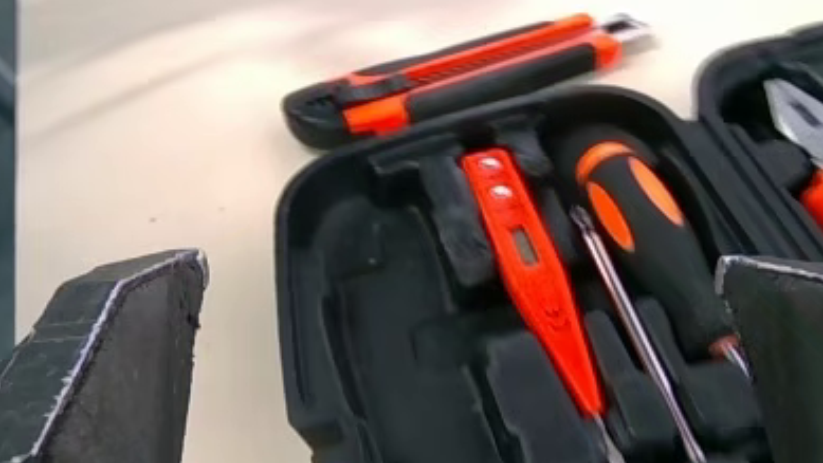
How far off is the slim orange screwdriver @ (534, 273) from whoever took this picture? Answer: 25.3 centimetres
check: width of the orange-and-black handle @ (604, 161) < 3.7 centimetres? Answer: Yep
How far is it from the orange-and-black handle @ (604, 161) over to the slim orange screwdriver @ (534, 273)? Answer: 5.0 centimetres
